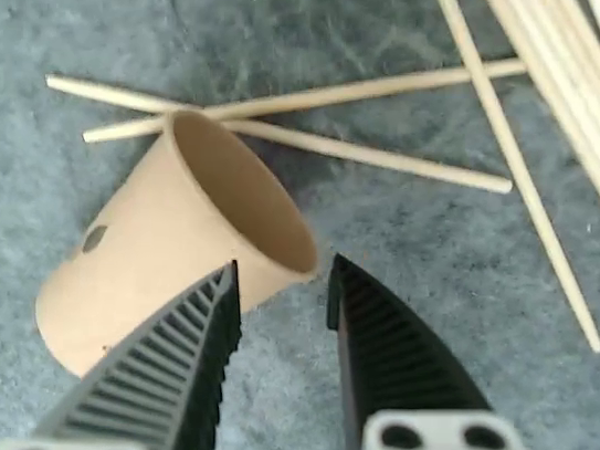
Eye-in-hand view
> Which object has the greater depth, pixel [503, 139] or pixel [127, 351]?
pixel [503, 139]
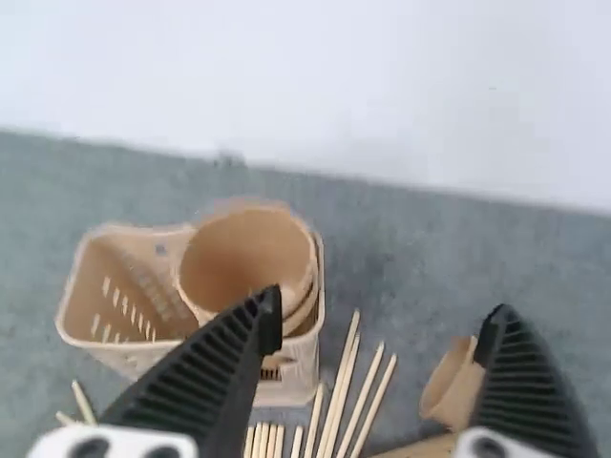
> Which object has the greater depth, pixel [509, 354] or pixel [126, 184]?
pixel [126, 184]
